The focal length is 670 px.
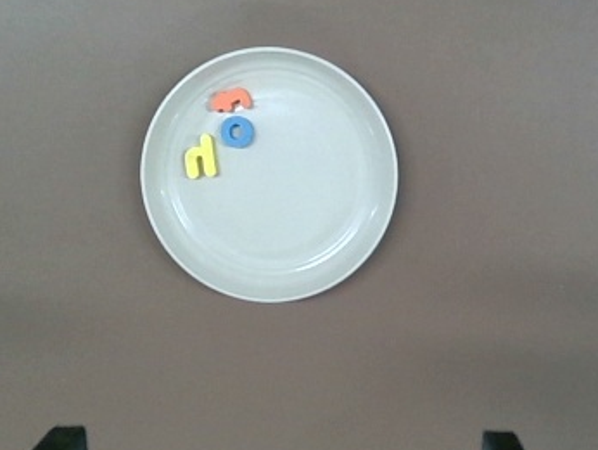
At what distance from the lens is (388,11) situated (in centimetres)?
51.6

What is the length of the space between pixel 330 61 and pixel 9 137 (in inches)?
10.48

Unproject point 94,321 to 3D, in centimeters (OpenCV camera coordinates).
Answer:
(-17.1, 8.0, 57.4)

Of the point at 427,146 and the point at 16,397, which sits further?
the point at 16,397

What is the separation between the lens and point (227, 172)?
21.23 inches

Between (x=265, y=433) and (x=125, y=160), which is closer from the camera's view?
(x=125, y=160)

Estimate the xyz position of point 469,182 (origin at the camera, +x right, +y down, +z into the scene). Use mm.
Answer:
(139, -35, 537)

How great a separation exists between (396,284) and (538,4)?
25.1 centimetres

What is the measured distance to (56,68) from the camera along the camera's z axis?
0.537m

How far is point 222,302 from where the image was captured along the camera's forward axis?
1.855ft

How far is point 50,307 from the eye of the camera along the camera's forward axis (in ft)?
1.882

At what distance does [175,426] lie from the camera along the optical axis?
23.17 inches

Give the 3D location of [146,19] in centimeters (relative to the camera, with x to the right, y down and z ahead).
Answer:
(-12.0, -16.1, 52.6)

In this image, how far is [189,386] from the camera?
58.1 cm

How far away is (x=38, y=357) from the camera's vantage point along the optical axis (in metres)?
0.583

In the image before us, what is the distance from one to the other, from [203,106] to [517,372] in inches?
13.50

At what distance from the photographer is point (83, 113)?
1.779 ft

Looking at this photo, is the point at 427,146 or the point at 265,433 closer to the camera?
the point at 427,146

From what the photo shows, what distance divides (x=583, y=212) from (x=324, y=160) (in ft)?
0.713

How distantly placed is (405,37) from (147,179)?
0.754 feet

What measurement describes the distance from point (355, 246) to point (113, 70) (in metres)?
0.238
